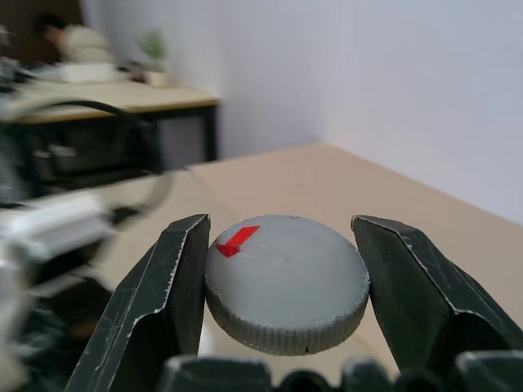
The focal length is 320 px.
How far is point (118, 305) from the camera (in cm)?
6.2
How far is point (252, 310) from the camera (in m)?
0.077
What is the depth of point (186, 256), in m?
0.073
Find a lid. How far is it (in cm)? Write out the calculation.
Position in the image: (286, 281)
Edges: (205, 282), (369, 289)
Apparent size = sqrt((369 - 205)^2 + (289 - 282)^2) = 164 px
True size: about 4.3 cm
Depth = focal length * true size / apparent size = 320 * 4.3 / 164 = 8.4 cm
